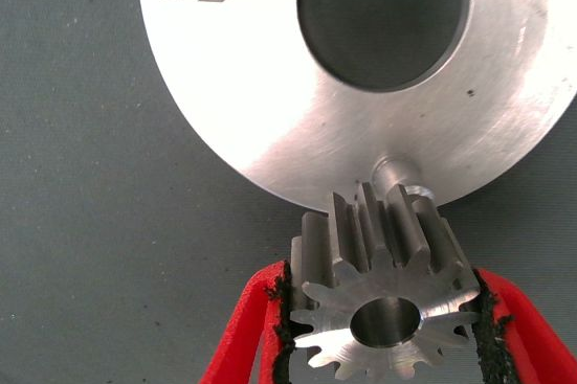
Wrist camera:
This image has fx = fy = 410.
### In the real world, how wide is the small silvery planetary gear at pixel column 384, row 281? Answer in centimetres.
3.8 centimetres

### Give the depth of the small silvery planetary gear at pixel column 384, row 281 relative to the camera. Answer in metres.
0.081 metres

